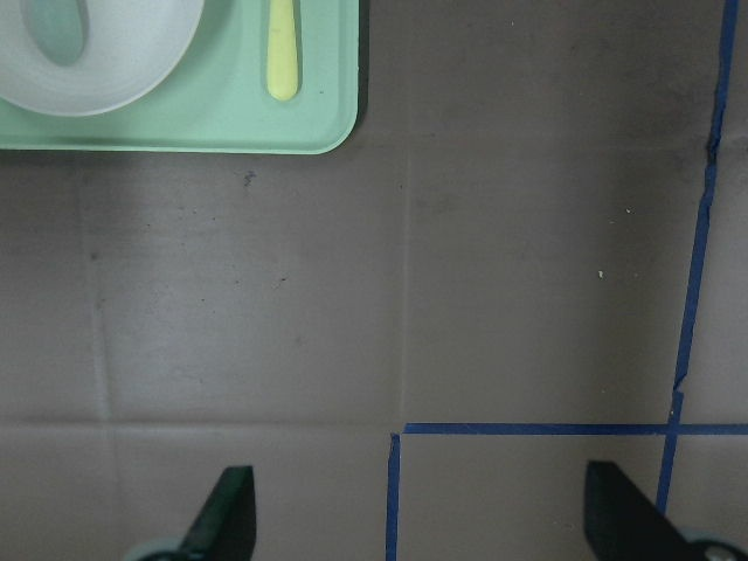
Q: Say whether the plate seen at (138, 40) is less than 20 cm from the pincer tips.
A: No
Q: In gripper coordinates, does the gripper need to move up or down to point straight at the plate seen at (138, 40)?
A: Up
